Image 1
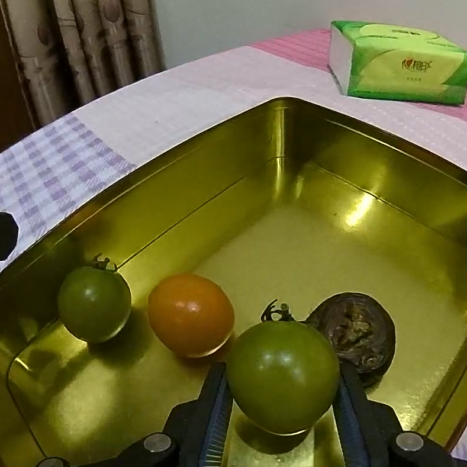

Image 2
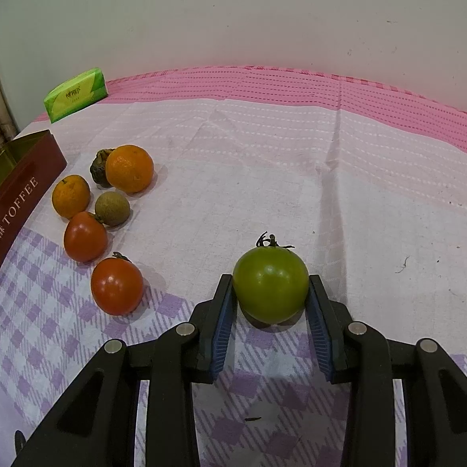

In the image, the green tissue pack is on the left.
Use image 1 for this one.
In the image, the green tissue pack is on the right.
